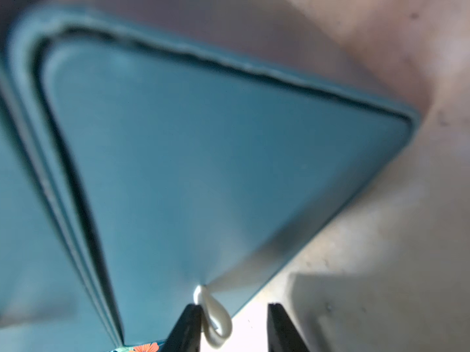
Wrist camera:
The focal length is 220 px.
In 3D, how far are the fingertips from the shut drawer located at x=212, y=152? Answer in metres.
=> The fingertips are 0.075 metres from the shut drawer located at x=212, y=152.
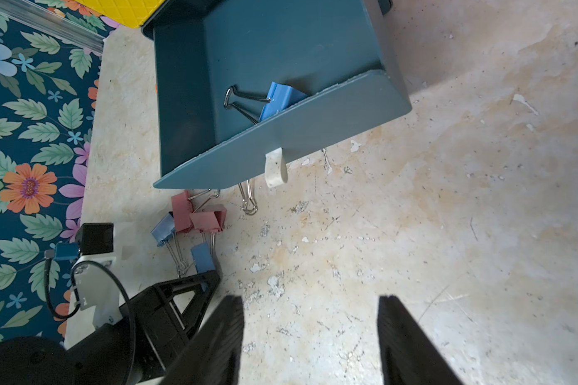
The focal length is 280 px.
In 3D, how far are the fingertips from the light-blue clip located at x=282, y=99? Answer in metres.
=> The fingertips are 0.135 metres from the light-blue clip located at x=282, y=99.
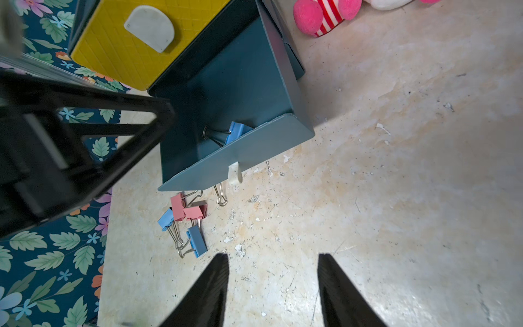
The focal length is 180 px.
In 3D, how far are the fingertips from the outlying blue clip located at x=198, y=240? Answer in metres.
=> The fingertips are 0.293 metres from the outlying blue clip located at x=198, y=240.
